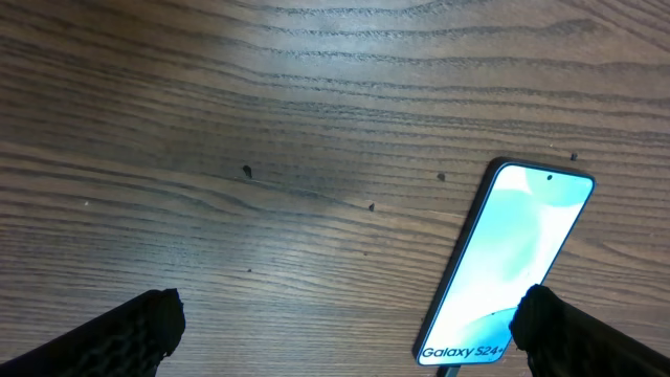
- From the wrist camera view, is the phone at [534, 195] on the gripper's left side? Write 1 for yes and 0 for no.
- 0
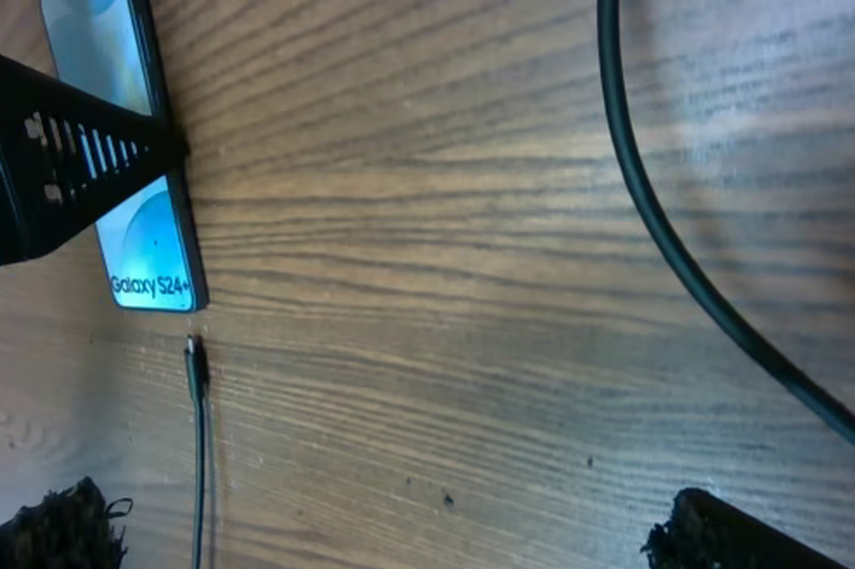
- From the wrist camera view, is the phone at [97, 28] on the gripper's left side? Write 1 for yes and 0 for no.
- 1
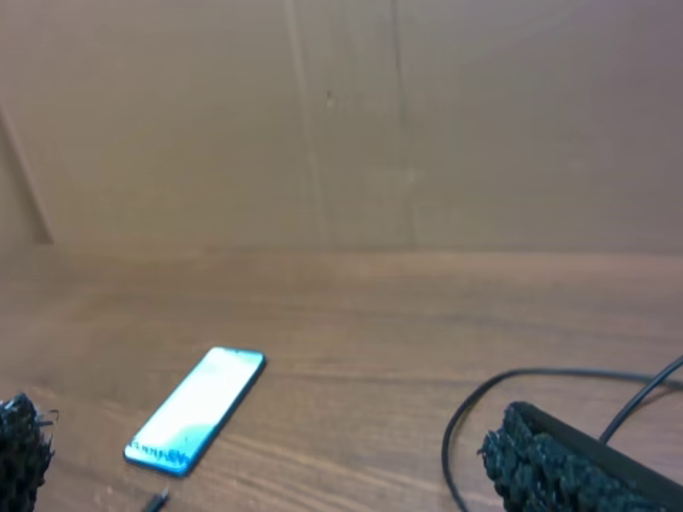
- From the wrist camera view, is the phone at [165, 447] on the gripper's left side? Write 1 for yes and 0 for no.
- 1
